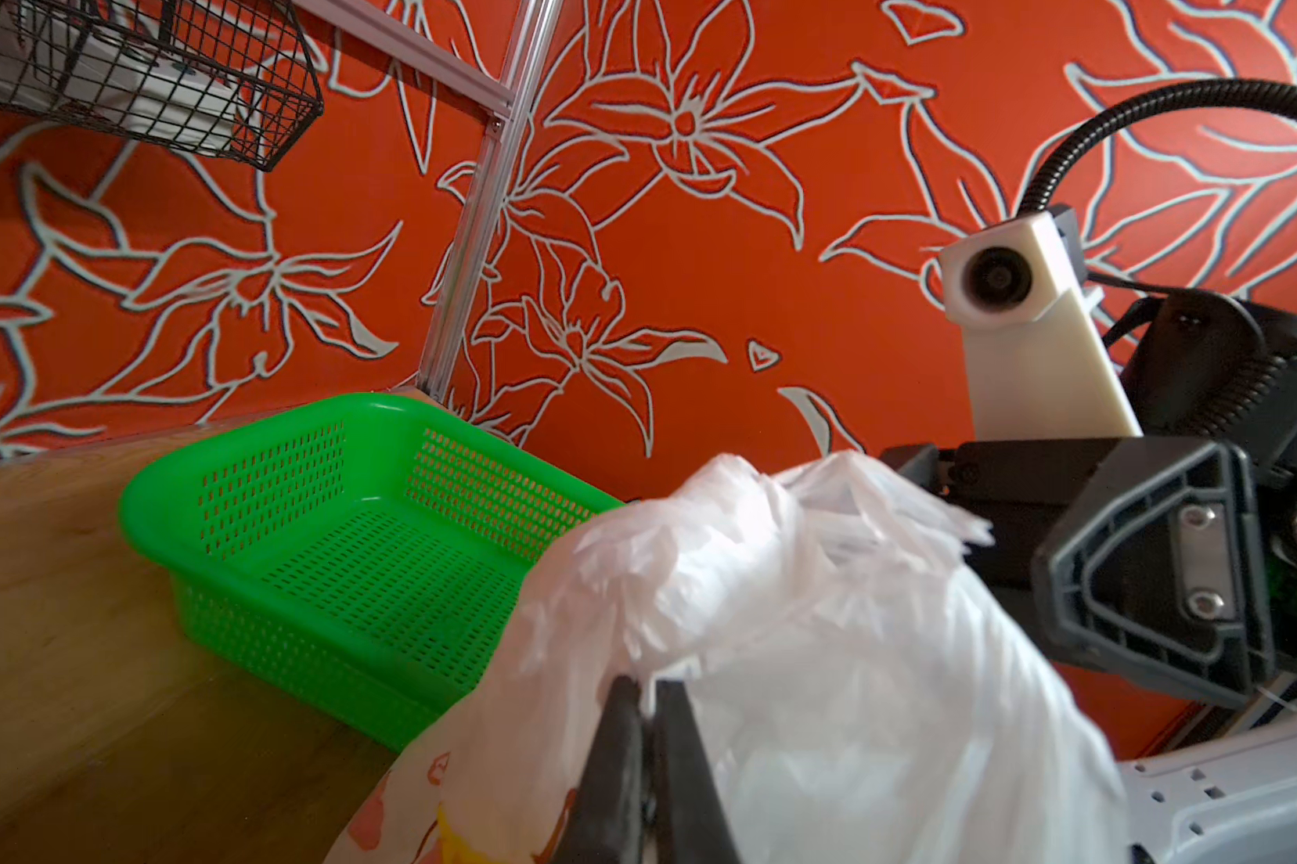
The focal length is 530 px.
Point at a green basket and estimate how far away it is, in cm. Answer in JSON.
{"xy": [349, 530], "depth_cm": 47.0}
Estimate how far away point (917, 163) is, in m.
0.564
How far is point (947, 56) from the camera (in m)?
0.539
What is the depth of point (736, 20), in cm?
60.2
